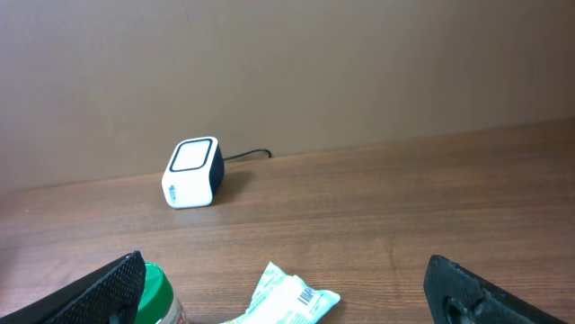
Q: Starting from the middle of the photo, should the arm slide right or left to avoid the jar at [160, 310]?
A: right
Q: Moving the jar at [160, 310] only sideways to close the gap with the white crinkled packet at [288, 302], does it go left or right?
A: right
